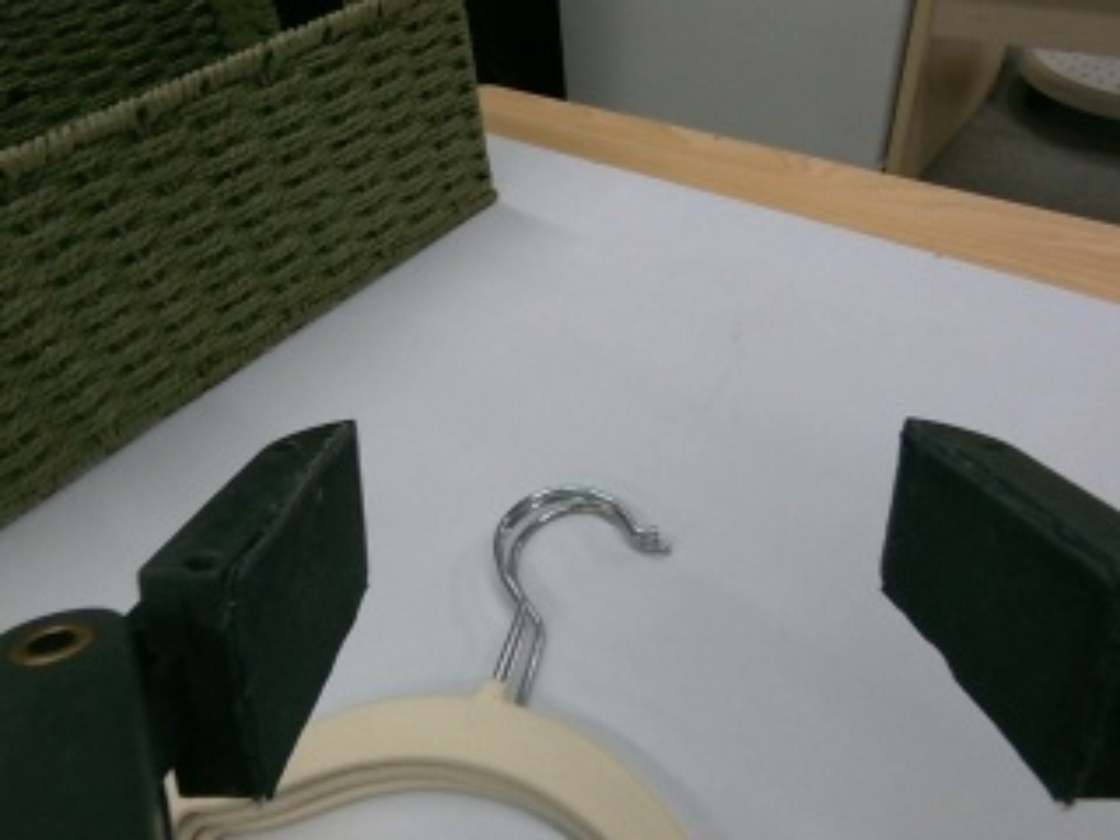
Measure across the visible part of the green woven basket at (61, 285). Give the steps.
Physical size: about 11.4 cm
Edge pixels: (20, 144), (189, 398)
Size in pixels = sqrt((189 - 20)^2 + (398 - 144)^2) = 305 px
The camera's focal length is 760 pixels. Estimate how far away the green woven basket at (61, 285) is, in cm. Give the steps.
Distance = focal length * physical size / size in pixels = 760 * 11.4 / 305 = 28.4 cm
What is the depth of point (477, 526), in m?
0.27
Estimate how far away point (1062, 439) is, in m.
0.26
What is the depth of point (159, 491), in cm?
30.0
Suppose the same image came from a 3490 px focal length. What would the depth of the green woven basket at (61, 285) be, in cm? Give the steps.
Distance = focal length * physical size / size in pixels = 3490 * 11.4 / 305 = 130.4 cm
